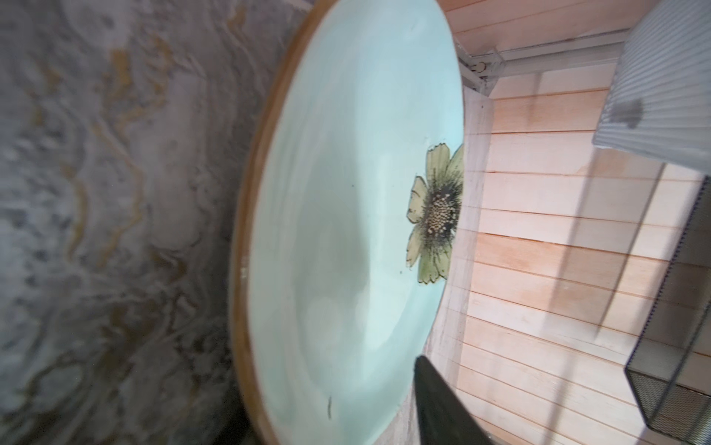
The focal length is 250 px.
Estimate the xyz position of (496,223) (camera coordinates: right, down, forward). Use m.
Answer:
(0.305, -0.012, 0.511)

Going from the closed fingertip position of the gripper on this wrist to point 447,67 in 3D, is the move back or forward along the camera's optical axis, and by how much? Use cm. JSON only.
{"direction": "forward", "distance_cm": 2.9}

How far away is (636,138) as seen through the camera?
0.192 meters

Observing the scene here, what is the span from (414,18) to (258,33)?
5.4 cm

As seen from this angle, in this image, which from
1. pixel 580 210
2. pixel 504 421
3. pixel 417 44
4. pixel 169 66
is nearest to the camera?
pixel 169 66

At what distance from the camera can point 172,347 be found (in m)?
0.064

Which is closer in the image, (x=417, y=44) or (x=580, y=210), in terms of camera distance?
(x=417, y=44)

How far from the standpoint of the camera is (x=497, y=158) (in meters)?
0.477

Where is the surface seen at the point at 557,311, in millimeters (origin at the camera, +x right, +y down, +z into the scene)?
(422, 154, 500)

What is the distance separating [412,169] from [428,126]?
23 mm

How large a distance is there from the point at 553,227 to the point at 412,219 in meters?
0.464

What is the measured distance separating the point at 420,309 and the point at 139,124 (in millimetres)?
178

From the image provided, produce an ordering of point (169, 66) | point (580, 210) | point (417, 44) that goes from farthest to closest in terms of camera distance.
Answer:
1. point (580, 210)
2. point (417, 44)
3. point (169, 66)

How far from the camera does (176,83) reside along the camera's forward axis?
0.055m

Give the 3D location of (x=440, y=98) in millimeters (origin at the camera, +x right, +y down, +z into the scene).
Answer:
(49, -65, 133)

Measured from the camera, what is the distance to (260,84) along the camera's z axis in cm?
7.0

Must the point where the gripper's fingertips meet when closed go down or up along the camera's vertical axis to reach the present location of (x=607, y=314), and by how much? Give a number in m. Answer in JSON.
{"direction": "down", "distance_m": 0.094}

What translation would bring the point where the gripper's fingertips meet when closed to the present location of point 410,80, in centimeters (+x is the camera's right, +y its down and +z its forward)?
(2.8, -11.0, 1.3)

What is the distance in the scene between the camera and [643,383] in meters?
0.387

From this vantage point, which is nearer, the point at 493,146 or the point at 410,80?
the point at 410,80

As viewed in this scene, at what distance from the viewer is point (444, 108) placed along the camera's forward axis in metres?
0.139

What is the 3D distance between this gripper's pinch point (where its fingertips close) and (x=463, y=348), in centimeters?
65.9

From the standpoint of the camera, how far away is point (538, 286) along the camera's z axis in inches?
19.89

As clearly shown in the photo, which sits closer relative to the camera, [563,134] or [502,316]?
[563,134]

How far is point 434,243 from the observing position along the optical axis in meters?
0.180

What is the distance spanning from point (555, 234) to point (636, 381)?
9.30 inches

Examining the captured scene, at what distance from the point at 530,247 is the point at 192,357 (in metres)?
0.586
